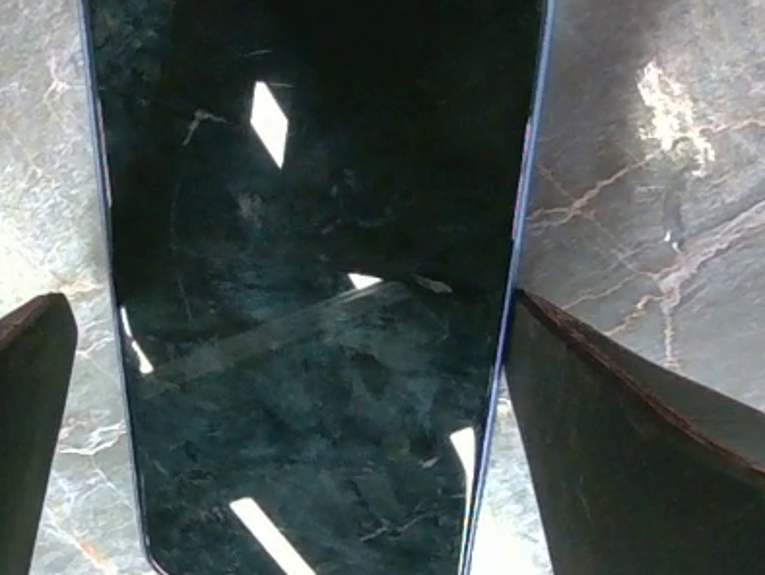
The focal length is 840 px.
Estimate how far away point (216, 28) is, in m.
0.131
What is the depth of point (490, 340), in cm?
14.8
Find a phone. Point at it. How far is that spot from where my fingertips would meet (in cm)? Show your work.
Where the fingertips would meet: at (285, 317), depth: about 14.9 cm
Phone: at (315, 41), depth: about 12.9 cm
Forward = object depth - fingertip depth = 12.9 - 14.9 = -2.0 cm
Right of the fingertips: about 0.5 cm
Down from the fingertips: about -4.5 cm
Total distance = sqrt(forward^2 + right^2 + down^2) = sqrt((-2.0)^2 + 0.5^2 + (-4.5)^2) = 4.9 cm
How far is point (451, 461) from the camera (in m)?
0.160
